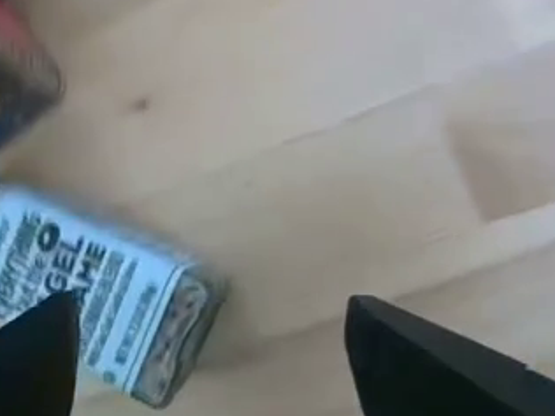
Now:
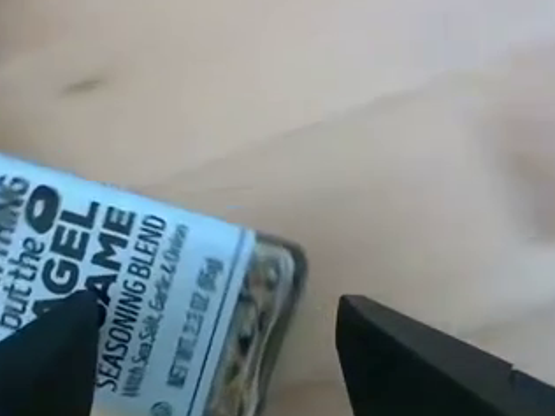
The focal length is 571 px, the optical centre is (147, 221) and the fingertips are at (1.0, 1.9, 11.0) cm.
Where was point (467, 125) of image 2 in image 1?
[437, 131]
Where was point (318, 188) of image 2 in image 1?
[309, 184]
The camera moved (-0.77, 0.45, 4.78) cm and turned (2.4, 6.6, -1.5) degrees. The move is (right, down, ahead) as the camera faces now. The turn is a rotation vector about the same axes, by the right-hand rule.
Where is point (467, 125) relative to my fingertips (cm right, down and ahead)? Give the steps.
Match in image 1: (437, 131)
Lens distortion: small
With the camera's turn undone = (437, 131) rotated by (-2.4, -6.6, 1.5) degrees = (359, 166)
Parallax in x = 359 - 467 = -108 px
Pixels from centre = 359 - 147 = 212 px
Depth = (focal length × move right - pixels from centre × move ahead) / parallax = (571 × (-0.77) - 212 × 4.78) / (-108) = (-439.67 - 1013.36) / (-108) = -1453.03 / (-108) = 13.5 cm
Right of the camera = (x - centre x) × depth / focal length = (467 - 147) × 13.5 / 571 = 7.6 cm
Down from the camera = (y - centre y) × depth / focal length = (125 - 221) × 13.5 / 571 = -2.3 cm
Offset = (right, down, depth) - fingertips = (7.6, -2.3, 13.5) - (1.0, 1.9, 11.0) = (6.6, -4.2, 2.5) cm
Would the fingertips close on that exact spot? no
